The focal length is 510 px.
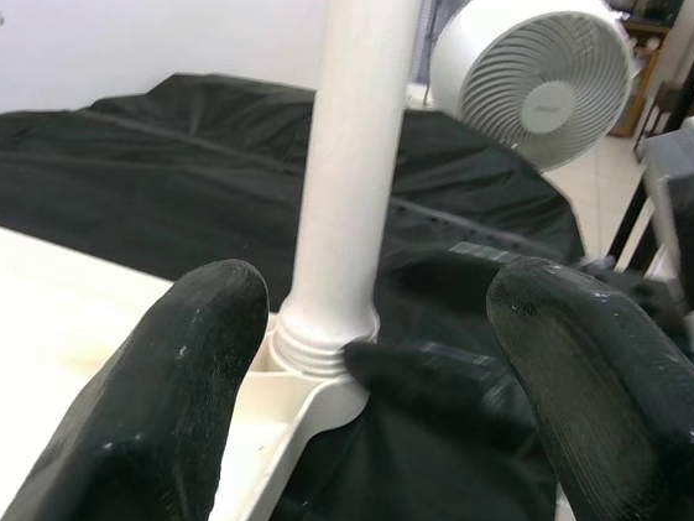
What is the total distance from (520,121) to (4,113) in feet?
2.18

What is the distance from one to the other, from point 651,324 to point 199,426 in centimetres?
6.2

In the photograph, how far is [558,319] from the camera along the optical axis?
78 millimetres

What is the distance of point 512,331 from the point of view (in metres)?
0.10

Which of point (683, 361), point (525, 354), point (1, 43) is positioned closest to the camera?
point (683, 361)

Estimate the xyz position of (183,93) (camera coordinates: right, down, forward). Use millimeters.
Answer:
(-228, -233, 690)

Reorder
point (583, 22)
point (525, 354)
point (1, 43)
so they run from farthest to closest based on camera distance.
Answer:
point (583, 22), point (1, 43), point (525, 354)

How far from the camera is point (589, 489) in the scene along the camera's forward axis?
71mm

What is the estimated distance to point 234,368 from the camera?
0.267 ft

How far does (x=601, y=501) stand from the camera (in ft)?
0.22

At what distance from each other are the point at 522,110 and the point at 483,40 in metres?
0.12

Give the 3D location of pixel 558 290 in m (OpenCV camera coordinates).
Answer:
(0.033, 0.005, 0.080)

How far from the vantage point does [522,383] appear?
0.304ft

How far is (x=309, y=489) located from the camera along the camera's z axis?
0.24 meters

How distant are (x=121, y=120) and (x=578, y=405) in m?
0.66

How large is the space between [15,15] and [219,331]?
1.846 ft

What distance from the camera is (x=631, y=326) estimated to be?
70mm

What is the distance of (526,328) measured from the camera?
0.292 ft

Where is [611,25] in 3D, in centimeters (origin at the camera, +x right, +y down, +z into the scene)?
(35.3, -31.4, 66.7)

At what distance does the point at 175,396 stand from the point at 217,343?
0.043 feet

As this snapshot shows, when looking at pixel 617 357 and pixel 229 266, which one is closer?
pixel 617 357

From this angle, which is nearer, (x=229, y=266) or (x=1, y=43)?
(x=229, y=266)

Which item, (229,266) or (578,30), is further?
(578,30)
